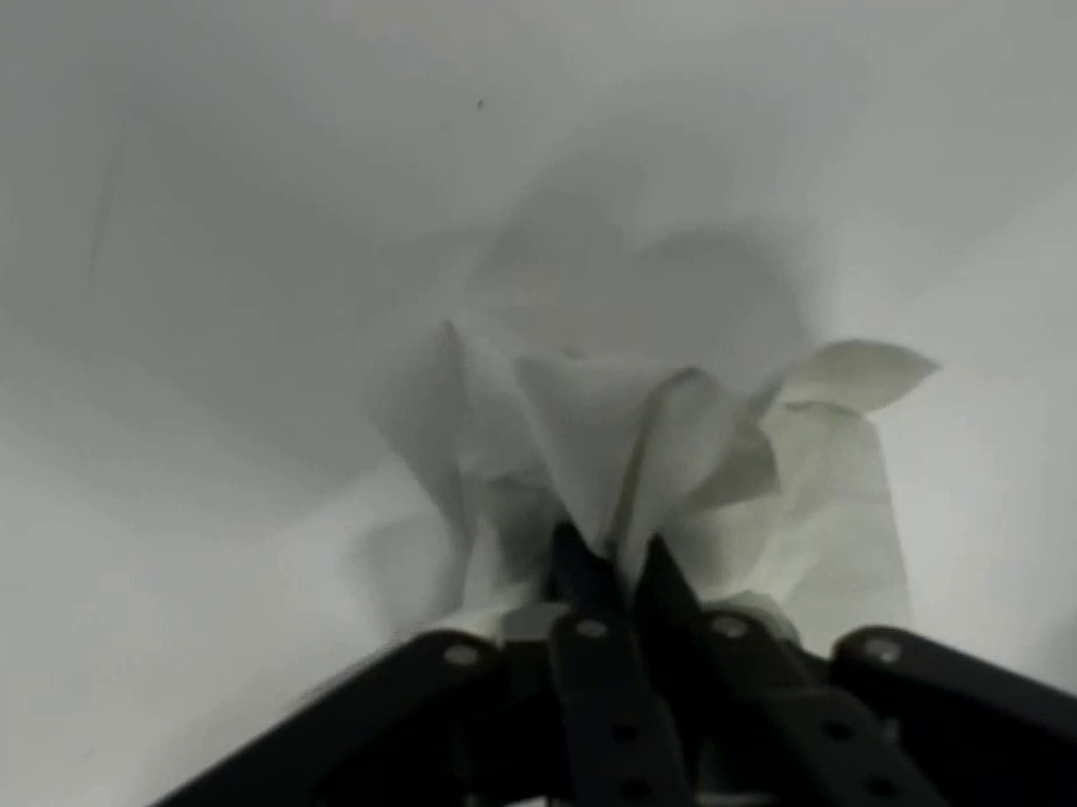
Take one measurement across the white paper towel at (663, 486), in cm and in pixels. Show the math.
Physical span ≈ 8.1 cm
Edge pixels: (457, 471), (890, 504)
Span in the image = sqrt((890 - 457)^2 + (504 - 471)^2) = 434 px
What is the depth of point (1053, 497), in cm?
18.5
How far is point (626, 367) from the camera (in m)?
0.15
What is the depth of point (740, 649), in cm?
12.3
